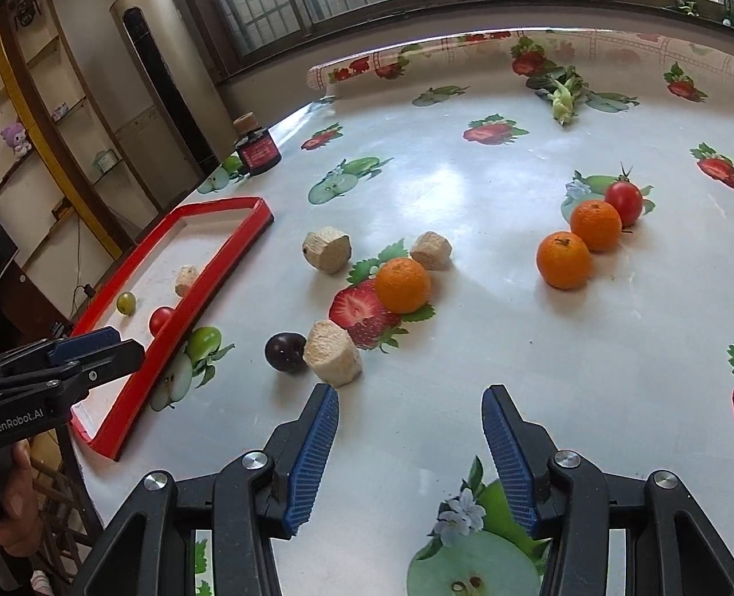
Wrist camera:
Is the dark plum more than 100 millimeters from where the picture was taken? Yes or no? Yes
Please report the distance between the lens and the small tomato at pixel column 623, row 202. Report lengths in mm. The estimated depth of the small tomato at pixel column 623, row 202 from the camera is 190 millimeters.
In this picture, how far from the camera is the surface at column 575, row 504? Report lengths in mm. From the lens, the surface at column 575, row 504 is about 55 millimeters away.
